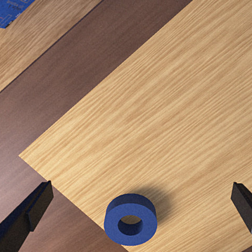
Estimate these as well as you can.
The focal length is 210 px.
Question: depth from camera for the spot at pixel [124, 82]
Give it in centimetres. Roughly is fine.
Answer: ~23 cm

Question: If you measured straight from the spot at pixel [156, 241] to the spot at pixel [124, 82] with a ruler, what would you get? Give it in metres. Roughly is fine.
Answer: ~0.22 m

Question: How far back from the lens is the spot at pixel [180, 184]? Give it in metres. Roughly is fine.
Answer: ~0.26 m

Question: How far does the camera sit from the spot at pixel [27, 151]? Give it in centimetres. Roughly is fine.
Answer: ~26 cm

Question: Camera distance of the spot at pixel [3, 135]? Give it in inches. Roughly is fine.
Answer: ~10 in

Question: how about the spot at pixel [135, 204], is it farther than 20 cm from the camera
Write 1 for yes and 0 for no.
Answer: 1

